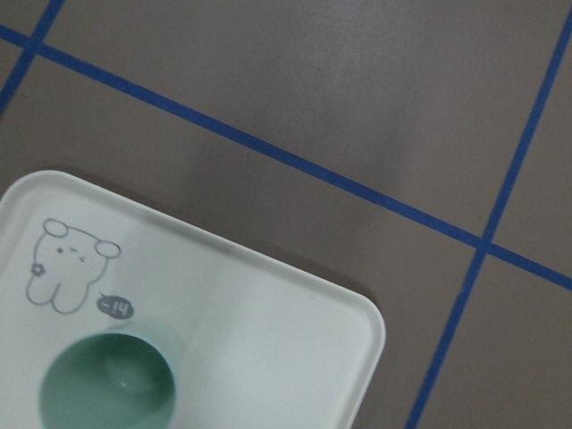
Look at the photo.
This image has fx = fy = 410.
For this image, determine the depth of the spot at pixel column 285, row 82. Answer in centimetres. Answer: 34.5 centimetres
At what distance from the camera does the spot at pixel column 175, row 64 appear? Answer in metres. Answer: 0.334 metres
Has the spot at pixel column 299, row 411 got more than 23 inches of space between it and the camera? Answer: no
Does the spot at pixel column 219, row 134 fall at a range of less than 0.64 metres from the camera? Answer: yes
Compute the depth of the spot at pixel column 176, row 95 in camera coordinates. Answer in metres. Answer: 0.333 metres
